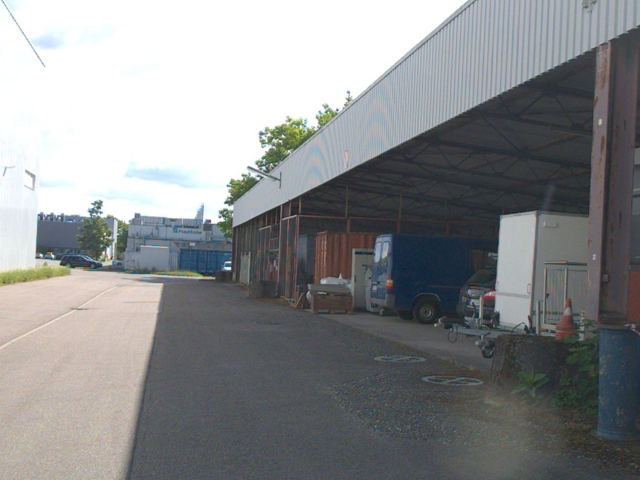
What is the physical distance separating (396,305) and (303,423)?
14.2m

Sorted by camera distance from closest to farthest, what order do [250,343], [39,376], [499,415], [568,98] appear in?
1. [499,415]
2. [39,376]
3. [250,343]
4. [568,98]

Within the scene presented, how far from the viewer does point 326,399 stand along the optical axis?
936 cm

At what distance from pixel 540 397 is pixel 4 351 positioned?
878cm

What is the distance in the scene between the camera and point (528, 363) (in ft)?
28.8

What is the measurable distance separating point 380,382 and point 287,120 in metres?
62.6

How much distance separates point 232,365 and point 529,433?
539cm

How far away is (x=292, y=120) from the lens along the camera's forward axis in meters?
72.0

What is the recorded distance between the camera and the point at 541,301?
11364 millimetres

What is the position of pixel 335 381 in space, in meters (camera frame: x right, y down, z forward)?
(0.21, 1.77, 10.70)

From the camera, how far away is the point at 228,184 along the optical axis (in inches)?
2831

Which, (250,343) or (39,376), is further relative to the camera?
(250,343)

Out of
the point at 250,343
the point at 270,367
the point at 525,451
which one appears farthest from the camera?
the point at 250,343

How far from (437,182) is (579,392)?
24.4m

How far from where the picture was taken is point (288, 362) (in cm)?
1264

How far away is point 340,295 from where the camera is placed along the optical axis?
25710 mm

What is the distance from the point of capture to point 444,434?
295 inches

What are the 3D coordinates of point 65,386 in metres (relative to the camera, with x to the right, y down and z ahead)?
(-3.08, 1.69, 9.74)

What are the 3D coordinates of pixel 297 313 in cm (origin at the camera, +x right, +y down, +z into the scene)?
(-68, 213, 2489)

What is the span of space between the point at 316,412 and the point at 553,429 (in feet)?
7.60

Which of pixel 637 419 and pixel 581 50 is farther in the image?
pixel 581 50

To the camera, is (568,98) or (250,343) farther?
(568,98)

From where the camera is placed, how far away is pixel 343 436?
7329 millimetres
